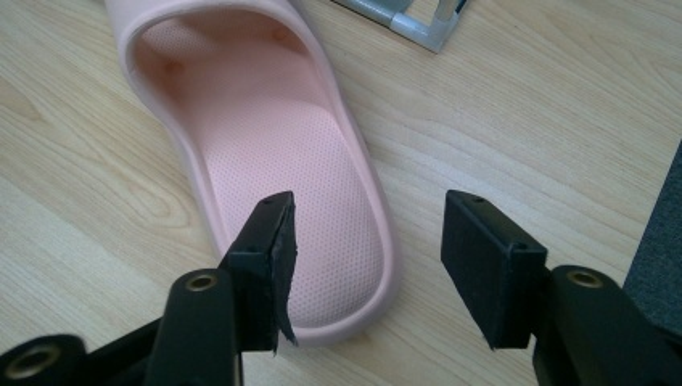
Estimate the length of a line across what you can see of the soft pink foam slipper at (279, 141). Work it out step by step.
Real span ~ 8.4 cm
Edge pixels: (193, 186), (345, 108)
Span in the image = sqrt((345 - 193)**2 + (186 - 108)**2) = 171 px
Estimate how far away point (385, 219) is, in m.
0.17
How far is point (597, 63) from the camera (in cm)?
22.1
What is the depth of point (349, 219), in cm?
16.3
